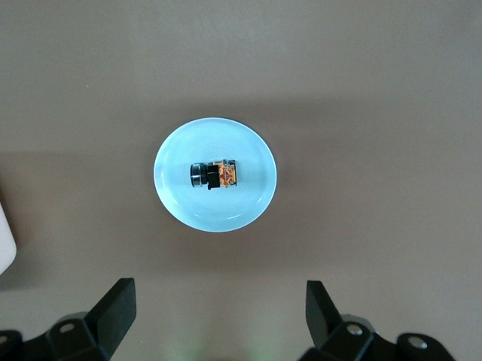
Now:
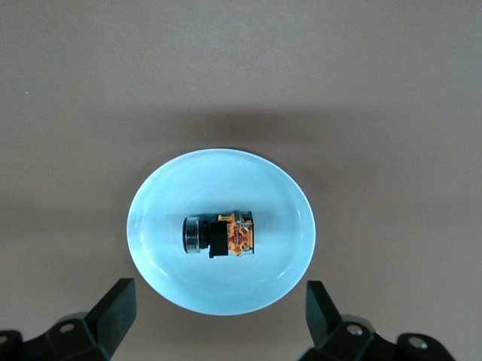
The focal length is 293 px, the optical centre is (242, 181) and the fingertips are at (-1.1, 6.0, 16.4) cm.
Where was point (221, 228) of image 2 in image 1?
[214, 170]
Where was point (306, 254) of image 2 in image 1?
[271, 187]
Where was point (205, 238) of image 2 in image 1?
[205, 176]
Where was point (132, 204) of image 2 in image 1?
[157, 157]
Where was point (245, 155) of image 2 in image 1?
[230, 122]
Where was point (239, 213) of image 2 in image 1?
[226, 160]
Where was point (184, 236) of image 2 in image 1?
[191, 176]
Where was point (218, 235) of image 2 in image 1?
[213, 173]
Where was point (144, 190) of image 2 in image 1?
[164, 147]
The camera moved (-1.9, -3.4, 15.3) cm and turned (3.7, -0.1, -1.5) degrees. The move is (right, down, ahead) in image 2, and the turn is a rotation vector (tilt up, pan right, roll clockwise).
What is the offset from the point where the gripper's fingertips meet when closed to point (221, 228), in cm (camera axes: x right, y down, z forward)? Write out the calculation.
In image 1: (214, 170)
Lens distortion: small
With the camera's turn undone = (214, 170) rotated by (-3.7, 0.1, 1.5) degrees = (215, 188)
Disparity in y = 188 − 228 = -40 px
Pixels from centre = 188 − 181 = 7 px
Depth = (focal length × move down − pixels from centre × move ahead) ÷ disparity = (293 × (-3.4) − 7 × 15.3) ÷ (-40) = (-996.2 − 107.1) ÷ (-40) = -1103.3 ÷ (-40) = 27.6 cm
Right of the camera = (x − centre x) × depth ÷ focal length = (221 − 242) × 27.6 ÷ 293 = -2.0 cm
Down from the camera = (y − centre y) × depth ÷ focal length = (228 − 181) × 27.6 ÷ 293 = 4.4 cm
From the fingertips = (right, down, depth) − fingertips = (-2.0, 4.4, 27.6) − (-1.1, 6.0, 16.4) = (-0.9, -1.6, 11.2) cm
Between the fingers? no
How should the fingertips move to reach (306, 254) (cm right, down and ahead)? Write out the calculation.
In image 1: (271, 187)
Lens distortion: small
With the camera's turn undone = (271, 187) rotated by (-3.7, 0.1, 1.5) degrees = (271, 207)
Disparity in y = 207 − 254 = -47 px
Pixels from centre = 207 − 181 = 26 px
Depth = (focal length × move down − pixels from centre × move ahead) ÷ disparity = (293 × (-3.4) − 26 × 15.3) ÷ (-47) = (-996.2 − 397.8) ÷ (-47) = -1394 ÷ (-47) = 29.7 cm
Right of the camera = (x − centre x) × depth ÷ focal length = (306 − 242) × 29.7 ÷ 293 = 6.5 cm
Down from the camera = (y − centre y) × depth ÷ focal length = (254 − 181) × 29.7 ÷ 293 = 7.4 cm
From the fingertips = (right, down, depth) − fingertips = (6.5, 7.4, 29.7) − (-1.1, 6.0, 16.4) = (7.6, 1.4, 13.3) cm
Between the fingers? no
